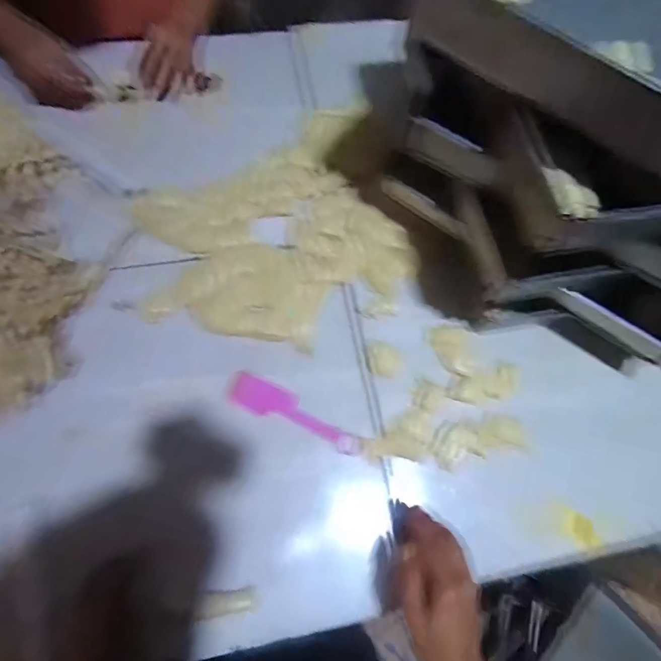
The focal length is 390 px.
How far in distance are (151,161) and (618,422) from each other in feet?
3.008

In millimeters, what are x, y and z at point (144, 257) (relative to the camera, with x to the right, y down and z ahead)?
(-279, -109, 584)

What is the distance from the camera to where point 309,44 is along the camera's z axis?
73.2cm

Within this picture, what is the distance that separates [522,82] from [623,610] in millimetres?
1114

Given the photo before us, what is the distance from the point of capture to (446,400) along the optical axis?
20.62 inches

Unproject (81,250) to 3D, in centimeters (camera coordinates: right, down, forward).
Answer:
(-37.9, -12.1, 59.0)

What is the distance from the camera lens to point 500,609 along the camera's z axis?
41.61 inches

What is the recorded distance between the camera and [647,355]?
1.644 ft

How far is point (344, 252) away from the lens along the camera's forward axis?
589 mm

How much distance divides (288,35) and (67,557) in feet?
2.865

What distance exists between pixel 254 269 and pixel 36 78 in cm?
47.0

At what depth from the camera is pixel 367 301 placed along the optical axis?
0.577 m

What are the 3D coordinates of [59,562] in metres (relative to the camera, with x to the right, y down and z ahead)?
(-0.301, 0.258, 0.432)

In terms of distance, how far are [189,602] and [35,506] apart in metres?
0.211

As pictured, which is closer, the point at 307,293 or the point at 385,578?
the point at 385,578

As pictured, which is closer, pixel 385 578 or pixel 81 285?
pixel 385 578

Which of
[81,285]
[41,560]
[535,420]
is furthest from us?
[535,420]

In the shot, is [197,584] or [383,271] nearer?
[197,584]

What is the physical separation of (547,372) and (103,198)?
863 mm

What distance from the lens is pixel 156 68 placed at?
65.3cm

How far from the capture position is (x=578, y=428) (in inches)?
28.11

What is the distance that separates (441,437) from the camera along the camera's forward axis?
20.00 inches

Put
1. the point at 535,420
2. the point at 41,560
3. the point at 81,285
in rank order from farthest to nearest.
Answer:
1. the point at 535,420
2. the point at 81,285
3. the point at 41,560
